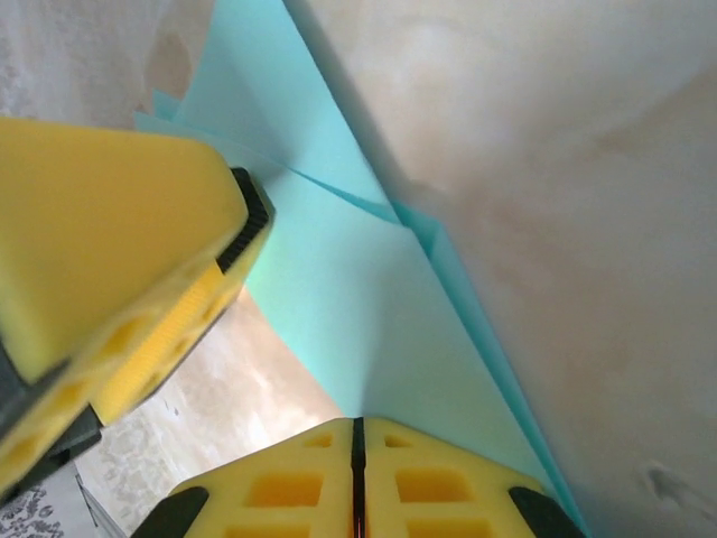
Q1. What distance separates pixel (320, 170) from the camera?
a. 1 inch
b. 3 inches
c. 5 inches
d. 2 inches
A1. b.

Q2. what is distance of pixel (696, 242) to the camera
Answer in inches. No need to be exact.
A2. 2 inches

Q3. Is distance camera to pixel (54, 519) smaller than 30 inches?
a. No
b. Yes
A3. b.

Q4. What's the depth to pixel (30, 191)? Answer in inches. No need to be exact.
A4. 2 inches

